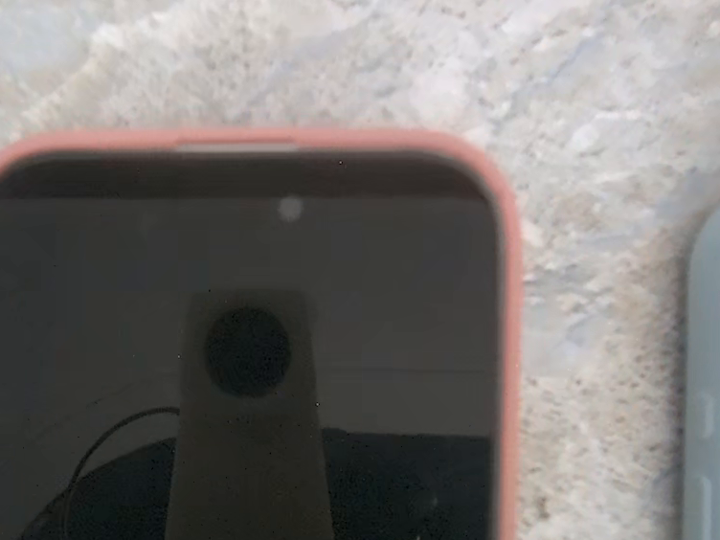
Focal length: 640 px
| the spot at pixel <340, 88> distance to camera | 11.5 cm |
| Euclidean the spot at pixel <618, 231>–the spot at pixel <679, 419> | 3.1 cm |
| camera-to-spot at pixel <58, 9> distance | 10.6 cm |
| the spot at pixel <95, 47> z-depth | 10.7 cm |
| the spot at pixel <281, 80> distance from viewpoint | 11.3 cm |
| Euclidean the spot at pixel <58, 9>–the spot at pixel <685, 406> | 12.0 cm |
